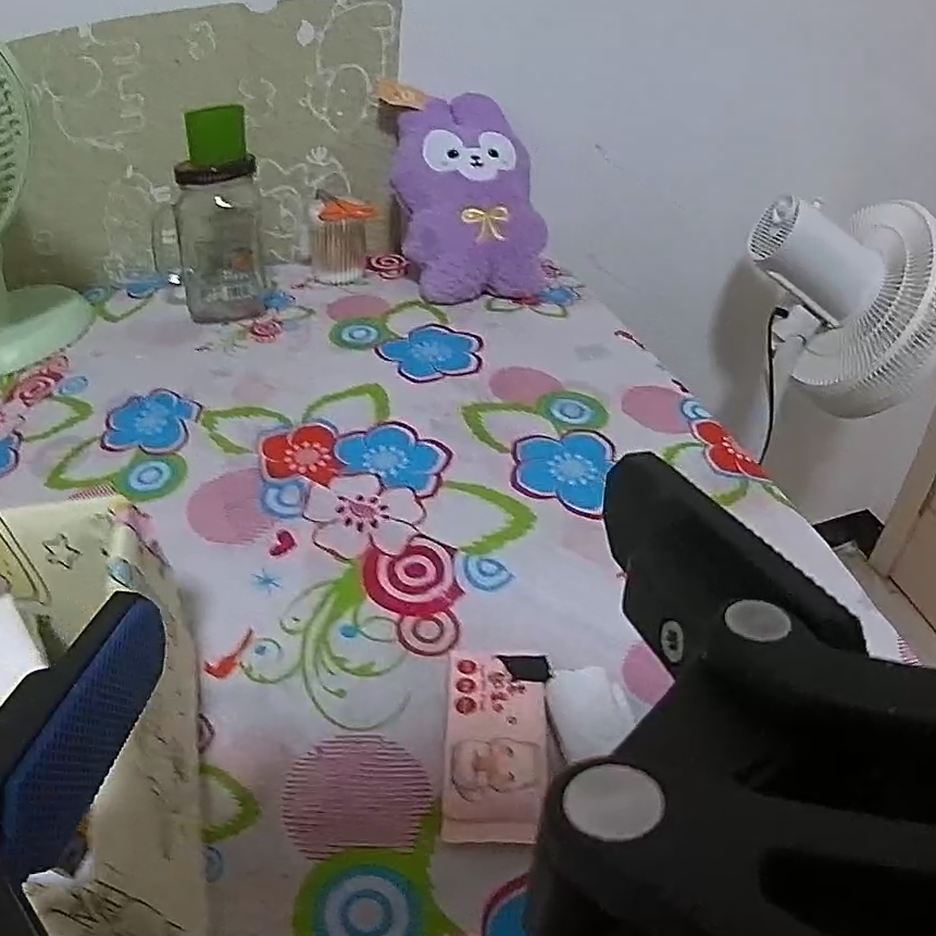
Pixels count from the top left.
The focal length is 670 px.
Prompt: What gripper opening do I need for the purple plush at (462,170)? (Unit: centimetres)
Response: Looks like 11.9 cm.

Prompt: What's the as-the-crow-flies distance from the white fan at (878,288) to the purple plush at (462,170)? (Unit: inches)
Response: 19.8 in

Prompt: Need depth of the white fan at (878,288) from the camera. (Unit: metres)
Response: That's 0.650 m.

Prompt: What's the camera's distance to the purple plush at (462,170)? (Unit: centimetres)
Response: I'd estimate 59.2 cm.

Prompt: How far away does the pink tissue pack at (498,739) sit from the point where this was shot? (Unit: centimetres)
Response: Estimated at 24.0 cm.

